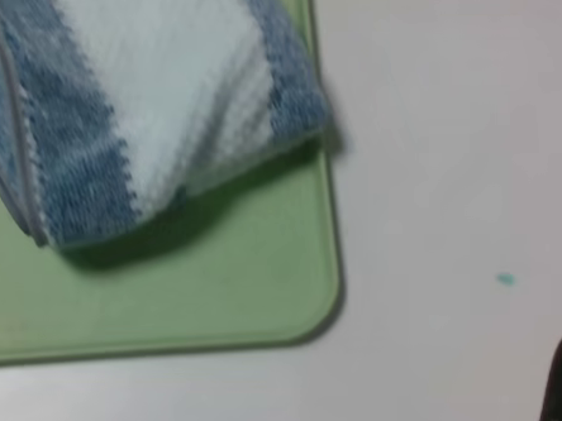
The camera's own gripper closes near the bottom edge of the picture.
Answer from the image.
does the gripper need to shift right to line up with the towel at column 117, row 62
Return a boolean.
false

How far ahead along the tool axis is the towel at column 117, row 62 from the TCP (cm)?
30.0 cm

